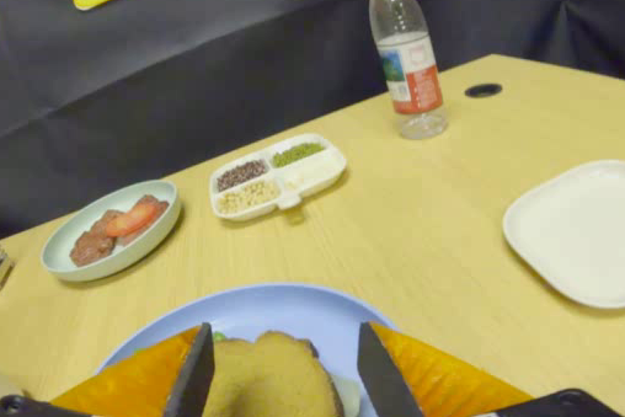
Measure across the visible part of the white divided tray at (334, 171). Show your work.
Physical size ≈ 17.1 cm
Edges: (211, 205), (340, 152)
Apparent size = sqrt((340 - 211)^2 + (205 - 152)^2) = 139 px
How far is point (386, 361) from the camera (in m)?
0.11
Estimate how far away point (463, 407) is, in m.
0.08
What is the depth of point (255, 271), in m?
0.33
